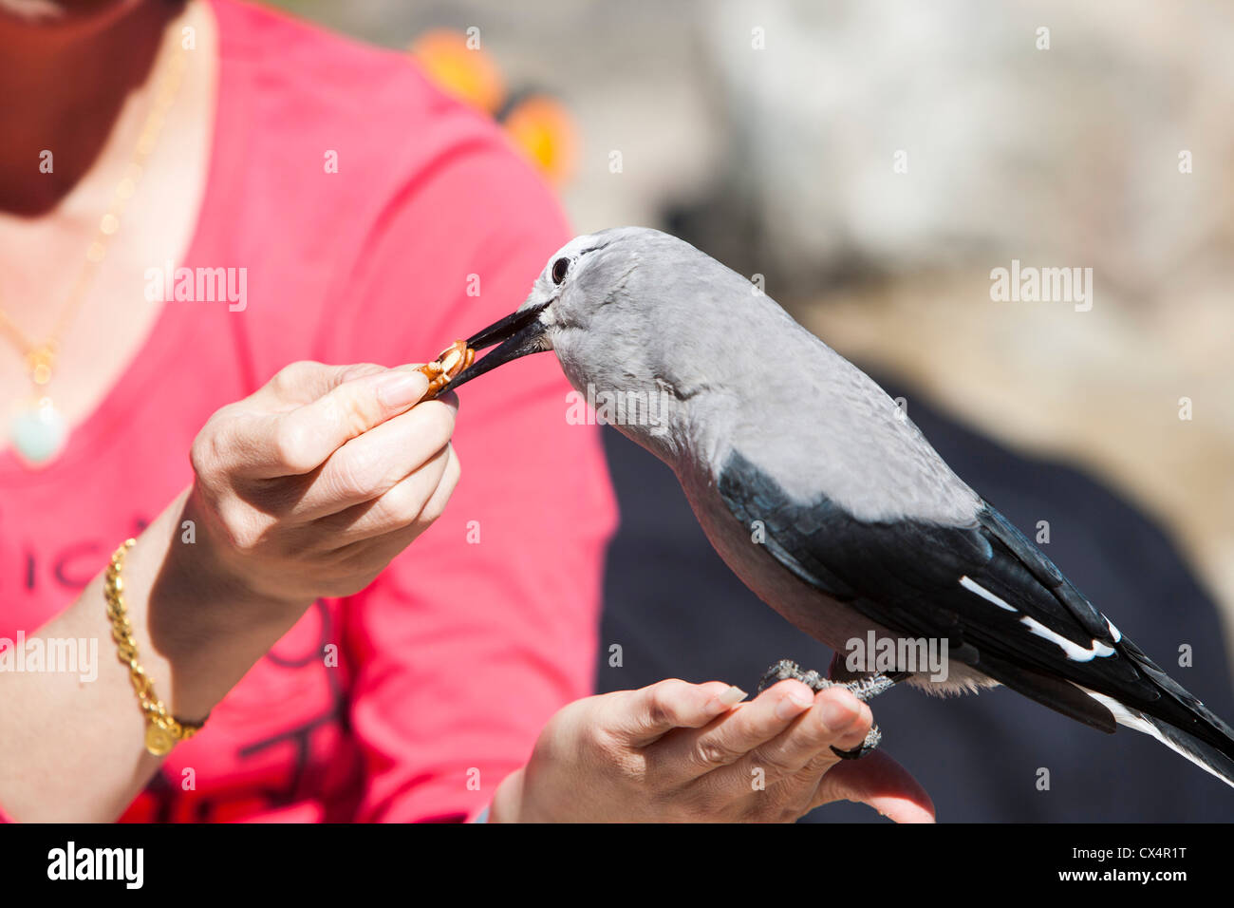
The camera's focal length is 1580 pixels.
Question: How far does the camera sit from the gold bracelet located at (x=137, y=674) (cm)? A rough figure will do. Answer in a sentence.
Answer: It's 48 cm away.

